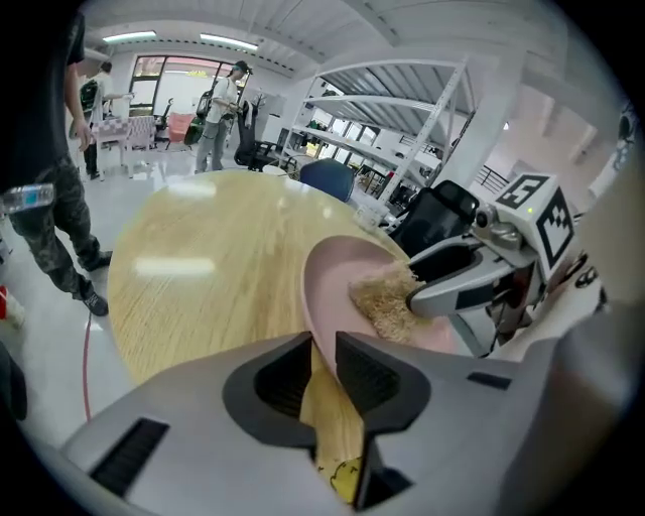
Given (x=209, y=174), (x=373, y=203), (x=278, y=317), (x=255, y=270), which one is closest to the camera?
(x=278, y=317)

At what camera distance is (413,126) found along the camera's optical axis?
100.1cm

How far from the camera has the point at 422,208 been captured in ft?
3.30

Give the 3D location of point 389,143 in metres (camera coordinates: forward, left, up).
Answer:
(5.364, -2.943, 4.891)

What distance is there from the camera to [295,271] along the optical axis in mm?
186

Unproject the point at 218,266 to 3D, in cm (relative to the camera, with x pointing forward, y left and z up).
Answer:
(14.2, 10.8, -1.0)

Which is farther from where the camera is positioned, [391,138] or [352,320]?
[391,138]

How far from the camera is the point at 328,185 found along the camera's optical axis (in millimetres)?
1071

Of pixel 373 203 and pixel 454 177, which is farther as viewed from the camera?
pixel 454 177

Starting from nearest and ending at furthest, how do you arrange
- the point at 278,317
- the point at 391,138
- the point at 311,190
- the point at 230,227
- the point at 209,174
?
1. the point at 278,317
2. the point at 230,227
3. the point at 209,174
4. the point at 311,190
5. the point at 391,138

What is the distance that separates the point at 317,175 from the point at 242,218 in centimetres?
103.8

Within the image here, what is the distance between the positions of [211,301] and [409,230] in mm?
1265

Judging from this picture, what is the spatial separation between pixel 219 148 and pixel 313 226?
2457mm

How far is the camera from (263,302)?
139 mm

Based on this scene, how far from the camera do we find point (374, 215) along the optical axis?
36.9 cm

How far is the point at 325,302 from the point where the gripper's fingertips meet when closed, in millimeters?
54

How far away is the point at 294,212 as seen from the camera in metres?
0.30

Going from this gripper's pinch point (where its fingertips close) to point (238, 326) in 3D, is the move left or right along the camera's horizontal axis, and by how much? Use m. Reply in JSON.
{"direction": "left", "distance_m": 0.078}

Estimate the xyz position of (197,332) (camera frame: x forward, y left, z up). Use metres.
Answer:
(0.093, 0.097, -0.059)

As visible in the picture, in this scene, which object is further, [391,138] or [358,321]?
[391,138]

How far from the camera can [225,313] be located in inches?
4.50

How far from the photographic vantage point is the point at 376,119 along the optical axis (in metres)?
1.30

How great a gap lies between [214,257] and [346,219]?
331mm

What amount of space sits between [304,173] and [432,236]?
107.2 centimetres

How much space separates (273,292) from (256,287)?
1.8cm

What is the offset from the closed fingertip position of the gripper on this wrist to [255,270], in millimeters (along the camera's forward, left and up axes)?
(51, 81, 38)
